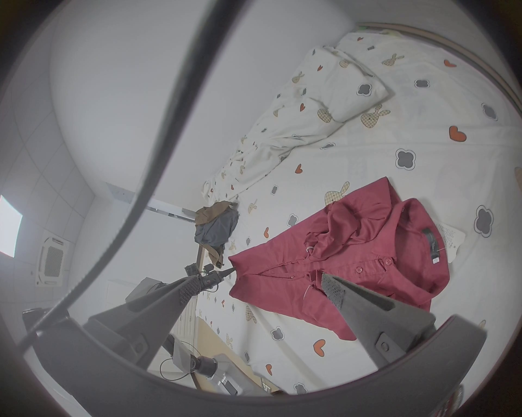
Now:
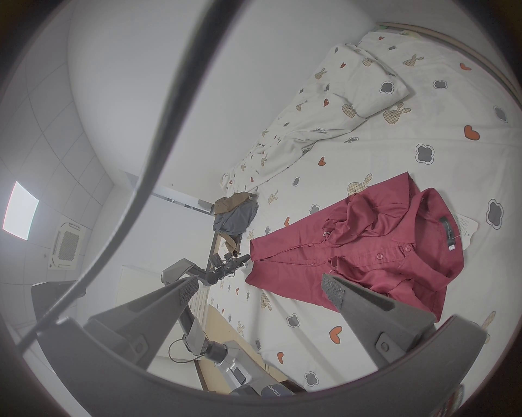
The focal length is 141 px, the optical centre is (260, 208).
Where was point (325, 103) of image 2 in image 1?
[302, 108]
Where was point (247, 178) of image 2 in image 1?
[228, 186]
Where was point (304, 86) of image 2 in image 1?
[281, 90]
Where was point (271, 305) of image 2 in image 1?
[256, 317]
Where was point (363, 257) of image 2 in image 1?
[342, 271]
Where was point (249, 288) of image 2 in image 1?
[234, 301]
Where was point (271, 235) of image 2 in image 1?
[254, 245]
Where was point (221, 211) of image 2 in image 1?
[201, 222]
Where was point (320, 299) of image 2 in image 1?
[300, 313]
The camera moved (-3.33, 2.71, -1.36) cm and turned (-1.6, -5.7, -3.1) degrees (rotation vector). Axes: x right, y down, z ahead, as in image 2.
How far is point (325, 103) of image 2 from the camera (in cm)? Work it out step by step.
Same point in image 1: (302, 108)
Lens distortion: too large to triangulate
Estimated depth ≈ 47.6 cm
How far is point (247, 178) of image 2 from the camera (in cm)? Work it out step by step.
Same point in image 1: (228, 186)
Lens distortion: small
Without the rotation = (228, 186) rotated by (1.6, 5.7, 3.1) degrees = (244, 181)
Disparity in x = 244 − 247 = -3 px, too small to triangulate
Estimated depth ≈ 118.0 cm
